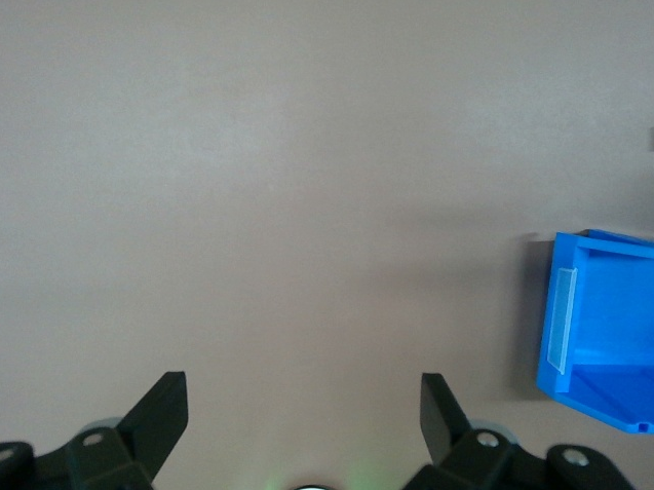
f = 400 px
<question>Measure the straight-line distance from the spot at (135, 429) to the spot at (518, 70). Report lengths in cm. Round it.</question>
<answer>The Euclidean distance from the spot at (135, 429) to the spot at (518, 70) measures 59 centimeters.</answer>
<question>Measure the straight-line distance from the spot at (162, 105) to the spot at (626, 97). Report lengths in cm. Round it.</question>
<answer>The Euclidean distance from the spot at (162, 105) to the spot at (626, 97) measures 63 centimeters.</answer>
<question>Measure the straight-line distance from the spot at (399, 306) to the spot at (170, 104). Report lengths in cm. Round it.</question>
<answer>The Euclidean distance from the spot at (399, 306) to the spot at (170, 104) measures 43 centimeters.</answer>
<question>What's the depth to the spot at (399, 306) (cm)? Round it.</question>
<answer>Seen from the camera, the spot at (399, 306) lies at a depth of 59 centimeters.</answer>
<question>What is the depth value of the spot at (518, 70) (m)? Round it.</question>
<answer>The spot at (518, 70) sits 0.53 meters from the camera.</answer>
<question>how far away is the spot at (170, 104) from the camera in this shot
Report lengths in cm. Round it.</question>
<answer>The spot at (170, 104) sits 55 centimeters from the camera.</answer>
